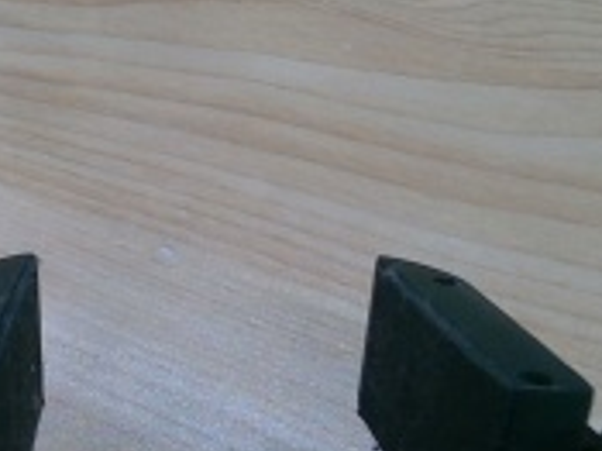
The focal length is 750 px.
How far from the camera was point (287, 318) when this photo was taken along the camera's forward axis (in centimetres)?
13.5

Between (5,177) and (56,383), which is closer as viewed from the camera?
(56,383)

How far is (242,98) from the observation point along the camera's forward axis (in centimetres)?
17.3

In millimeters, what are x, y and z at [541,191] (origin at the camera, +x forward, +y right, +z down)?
(164, 47, -6)

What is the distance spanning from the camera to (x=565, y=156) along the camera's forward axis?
171 millimetres

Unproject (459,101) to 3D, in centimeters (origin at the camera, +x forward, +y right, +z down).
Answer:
(17.9, 3.4, -2.7)

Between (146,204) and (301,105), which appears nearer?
(146,204)

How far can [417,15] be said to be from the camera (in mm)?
200

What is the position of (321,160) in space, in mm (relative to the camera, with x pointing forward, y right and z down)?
(162, 3, -13)

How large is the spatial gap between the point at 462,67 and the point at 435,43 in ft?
0.04

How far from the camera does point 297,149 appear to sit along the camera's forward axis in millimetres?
164

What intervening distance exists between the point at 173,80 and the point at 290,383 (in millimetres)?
82

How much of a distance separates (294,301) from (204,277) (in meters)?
0.02

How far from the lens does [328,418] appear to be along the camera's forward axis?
123mm

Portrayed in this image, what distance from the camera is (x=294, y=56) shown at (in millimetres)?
185

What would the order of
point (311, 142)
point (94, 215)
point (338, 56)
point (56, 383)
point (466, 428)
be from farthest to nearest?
1. point (338, 56)
2. point (311, 142)
3. point (94, 215)
4. point (56, 383)
5. point (466, 428)

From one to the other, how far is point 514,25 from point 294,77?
0.06 meters

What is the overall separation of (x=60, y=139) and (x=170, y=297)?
0.05 m

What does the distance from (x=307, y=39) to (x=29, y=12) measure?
71mm

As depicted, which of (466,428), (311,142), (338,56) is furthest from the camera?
(338,56)

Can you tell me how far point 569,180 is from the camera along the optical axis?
166 millimetres

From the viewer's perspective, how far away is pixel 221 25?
19.0cm

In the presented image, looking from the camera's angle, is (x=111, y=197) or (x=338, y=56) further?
(x=338, y=56)
